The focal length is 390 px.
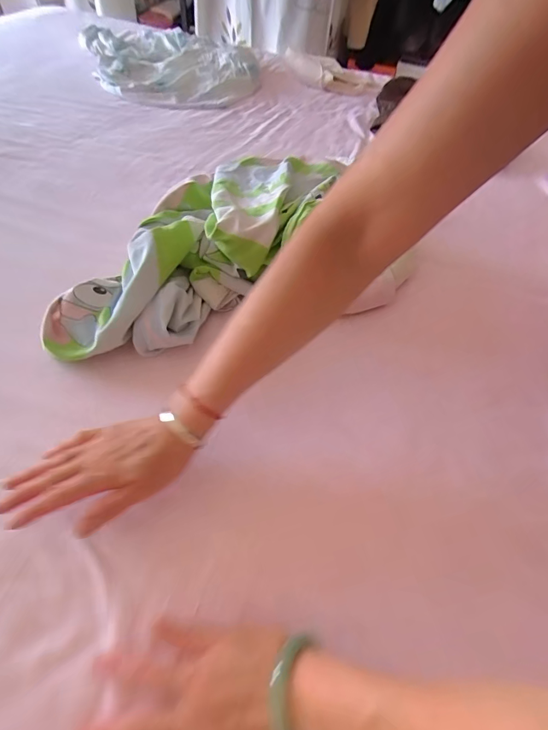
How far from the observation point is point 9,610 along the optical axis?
1.085 ft

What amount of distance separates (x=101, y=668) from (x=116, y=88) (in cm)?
112.6

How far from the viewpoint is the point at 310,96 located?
104.5 cm

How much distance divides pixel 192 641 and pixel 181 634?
1.0 cm

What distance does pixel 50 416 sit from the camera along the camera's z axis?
0.432m

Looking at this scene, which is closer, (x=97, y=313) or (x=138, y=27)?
(x=97, y=313)

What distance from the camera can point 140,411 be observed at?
1.478ft

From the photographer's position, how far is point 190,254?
527mm

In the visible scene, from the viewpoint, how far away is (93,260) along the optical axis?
1.968 ft

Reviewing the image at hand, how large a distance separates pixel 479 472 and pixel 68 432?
0.460 meters

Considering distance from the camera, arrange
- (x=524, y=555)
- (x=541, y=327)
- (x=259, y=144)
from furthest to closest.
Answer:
(x=259, y=144) → (x=541, y=327) → (x=524, y=555)

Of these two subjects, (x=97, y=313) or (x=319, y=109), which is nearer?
(x=97, y=313)

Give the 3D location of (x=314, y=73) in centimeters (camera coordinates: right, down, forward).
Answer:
(11.4, -81.6, 108.9)

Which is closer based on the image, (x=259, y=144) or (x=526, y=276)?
(x=526, y=276)

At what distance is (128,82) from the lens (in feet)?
3.096

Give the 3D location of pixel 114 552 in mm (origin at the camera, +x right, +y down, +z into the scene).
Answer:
(-148, 173, 360)

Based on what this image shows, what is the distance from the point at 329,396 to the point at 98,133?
76.4cm

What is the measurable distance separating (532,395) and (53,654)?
1.963ft

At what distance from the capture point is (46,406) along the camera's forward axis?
1.444 ft

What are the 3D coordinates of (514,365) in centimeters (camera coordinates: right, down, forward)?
(34.6, 0.0, 56.0)

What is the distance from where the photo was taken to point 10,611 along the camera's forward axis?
0.331 metres

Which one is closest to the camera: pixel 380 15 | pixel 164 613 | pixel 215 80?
pixel 164 613
